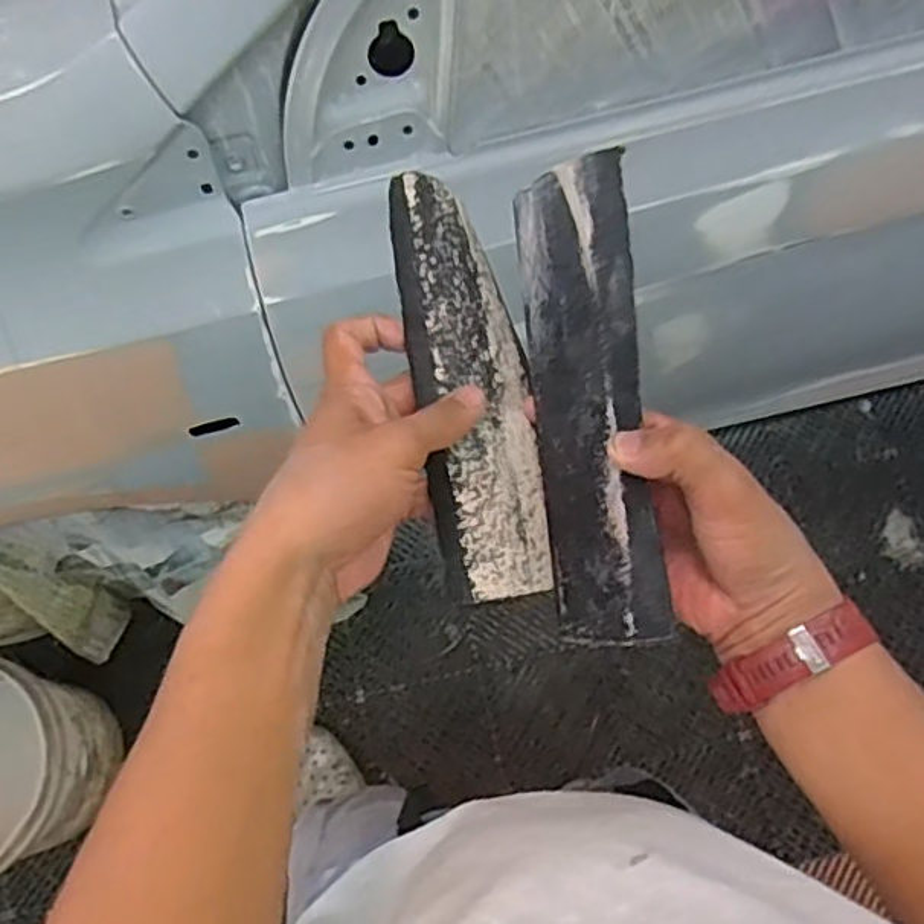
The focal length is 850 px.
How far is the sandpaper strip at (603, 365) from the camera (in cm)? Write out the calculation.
Edge pixels: (569, 161), (622, 644)
True size ≈ 23.9 cm
Size in pixels = √((622 - 569)² + (644 - 161)²) = 486 px
Distance from the camera = focal length × true size / size in pixels = 850 × 23.9 / 486 = 41.8 cm
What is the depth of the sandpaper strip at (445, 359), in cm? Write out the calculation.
Edge pixels: (431, 175), (500, 601)
True size ≈ 22.6 cm
Size in pixels = √((500 - 431)² + (601 - 175)²) = 432 px
Distance from the camera = focal length × true size / size in pixels = 850 × 22.6 / 432 = 44.5 cm
